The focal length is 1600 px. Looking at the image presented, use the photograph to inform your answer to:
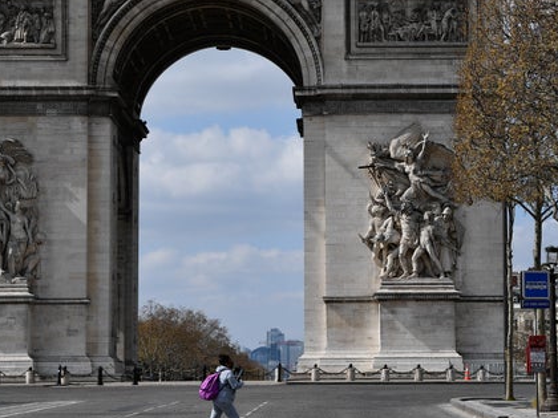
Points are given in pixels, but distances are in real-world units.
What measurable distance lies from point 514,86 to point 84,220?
3084 cm

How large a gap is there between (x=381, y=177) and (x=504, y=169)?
20.0 metres

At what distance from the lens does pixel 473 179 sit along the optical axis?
133 ft

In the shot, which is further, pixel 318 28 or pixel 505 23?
pixel 318 28

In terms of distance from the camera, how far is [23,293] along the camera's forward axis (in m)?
58.0

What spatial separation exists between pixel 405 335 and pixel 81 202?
12950 millimetres

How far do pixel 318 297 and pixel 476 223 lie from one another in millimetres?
6489

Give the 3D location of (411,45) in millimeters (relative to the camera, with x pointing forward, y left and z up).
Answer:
(59391, -4916, 6081)

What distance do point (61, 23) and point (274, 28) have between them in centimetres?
804

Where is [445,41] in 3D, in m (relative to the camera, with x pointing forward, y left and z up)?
(59.28, -6.19, 6.22)

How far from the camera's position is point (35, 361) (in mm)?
58127

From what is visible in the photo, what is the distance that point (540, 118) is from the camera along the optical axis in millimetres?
30428

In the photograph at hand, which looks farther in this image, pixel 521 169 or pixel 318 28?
pixel 318 28

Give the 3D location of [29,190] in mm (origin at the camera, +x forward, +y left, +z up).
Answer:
(59196, 9152, 685)

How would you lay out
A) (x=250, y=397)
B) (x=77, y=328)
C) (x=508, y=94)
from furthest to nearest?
(x=77, y=328), (x=250, y=397), (x=508, y=94)

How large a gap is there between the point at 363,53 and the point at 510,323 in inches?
707

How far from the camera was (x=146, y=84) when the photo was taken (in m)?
70.0

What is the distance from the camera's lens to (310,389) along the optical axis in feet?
177

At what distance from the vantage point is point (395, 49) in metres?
59.4

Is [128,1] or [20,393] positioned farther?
[128,1]

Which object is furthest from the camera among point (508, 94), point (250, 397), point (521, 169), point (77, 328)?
point (77, 328)

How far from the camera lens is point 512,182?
38947mm

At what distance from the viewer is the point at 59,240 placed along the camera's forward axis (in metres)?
59.4
